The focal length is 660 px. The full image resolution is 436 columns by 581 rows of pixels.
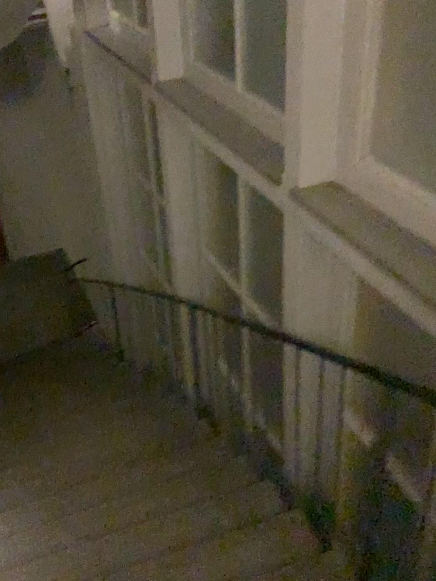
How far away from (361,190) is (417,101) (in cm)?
46

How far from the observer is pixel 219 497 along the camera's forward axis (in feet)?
10.4

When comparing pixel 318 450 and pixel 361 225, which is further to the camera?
pixel 318 450

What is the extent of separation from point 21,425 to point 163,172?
7.05 feet

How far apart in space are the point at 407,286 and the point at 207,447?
6.55 ft

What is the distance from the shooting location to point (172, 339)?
15.7ft

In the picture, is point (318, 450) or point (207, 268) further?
point (207, 268)

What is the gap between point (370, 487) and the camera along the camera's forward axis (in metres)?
2.28

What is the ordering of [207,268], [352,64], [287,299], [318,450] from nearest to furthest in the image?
1. [352,64]
2. [287,299]
3. [318,450]
4. [207,268]

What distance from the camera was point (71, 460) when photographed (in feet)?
13.2

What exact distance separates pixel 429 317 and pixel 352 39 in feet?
3.30

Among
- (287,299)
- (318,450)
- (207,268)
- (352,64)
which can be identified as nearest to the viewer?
(352,64)

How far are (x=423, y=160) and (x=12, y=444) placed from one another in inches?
136

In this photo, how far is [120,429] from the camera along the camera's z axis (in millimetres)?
4389

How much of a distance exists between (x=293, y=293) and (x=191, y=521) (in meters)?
1.12

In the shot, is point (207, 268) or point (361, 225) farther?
point (207, 268)

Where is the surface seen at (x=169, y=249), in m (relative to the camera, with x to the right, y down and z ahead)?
(-0.34, -0.29, 4.61)

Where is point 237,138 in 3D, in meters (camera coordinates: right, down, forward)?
(0.10, -0.76, 3.23)

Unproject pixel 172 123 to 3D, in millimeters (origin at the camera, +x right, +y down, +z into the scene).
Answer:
(-283, -1056, 4074)

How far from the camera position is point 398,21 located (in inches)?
81.6

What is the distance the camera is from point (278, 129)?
303 cm

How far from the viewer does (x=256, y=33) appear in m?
2.90

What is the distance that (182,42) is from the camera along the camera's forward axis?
3.76 meters
